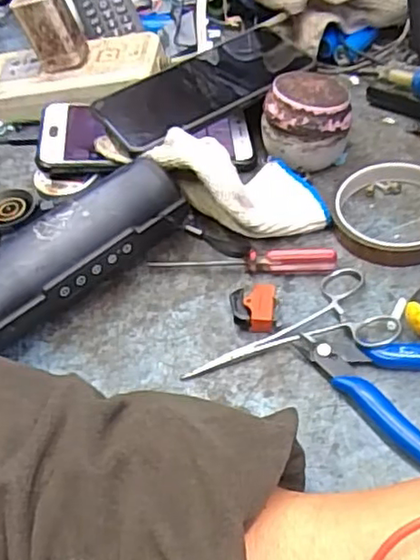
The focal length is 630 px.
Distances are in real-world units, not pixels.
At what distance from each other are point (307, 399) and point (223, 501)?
0.132 metres

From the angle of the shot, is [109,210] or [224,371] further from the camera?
[109,210]

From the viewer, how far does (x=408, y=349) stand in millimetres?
337

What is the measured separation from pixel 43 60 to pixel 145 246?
21.7 centimetres

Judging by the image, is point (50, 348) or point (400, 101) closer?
point (50, 348)

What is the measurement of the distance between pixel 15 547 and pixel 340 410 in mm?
168

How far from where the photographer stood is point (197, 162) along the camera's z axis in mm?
409

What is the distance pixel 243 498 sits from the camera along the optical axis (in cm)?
21.7

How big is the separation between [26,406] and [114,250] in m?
0.134

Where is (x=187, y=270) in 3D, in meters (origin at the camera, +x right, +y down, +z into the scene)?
(-0.014, -0.006, 0.416)

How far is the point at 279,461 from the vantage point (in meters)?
0.236

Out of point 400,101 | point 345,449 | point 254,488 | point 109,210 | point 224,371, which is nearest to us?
point 254,488

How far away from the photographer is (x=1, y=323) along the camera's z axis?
0.368 meters

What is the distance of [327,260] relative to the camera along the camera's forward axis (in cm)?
39.2

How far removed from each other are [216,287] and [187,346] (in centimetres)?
4.7

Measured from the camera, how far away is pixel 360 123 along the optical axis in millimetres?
494

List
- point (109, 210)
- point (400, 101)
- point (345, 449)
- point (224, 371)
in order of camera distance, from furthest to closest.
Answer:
point (400, 101)
point (109, 210)
point (224, 371)
point (345, 449)

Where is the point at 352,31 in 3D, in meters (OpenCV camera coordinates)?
(0.127, -0.221, 0.546)

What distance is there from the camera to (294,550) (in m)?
0.218

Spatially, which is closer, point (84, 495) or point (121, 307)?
point (84, 495)

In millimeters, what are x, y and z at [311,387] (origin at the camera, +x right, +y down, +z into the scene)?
(57, 60, 345)

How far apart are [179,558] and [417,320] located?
0.185 meters

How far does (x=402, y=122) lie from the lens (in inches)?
19.13
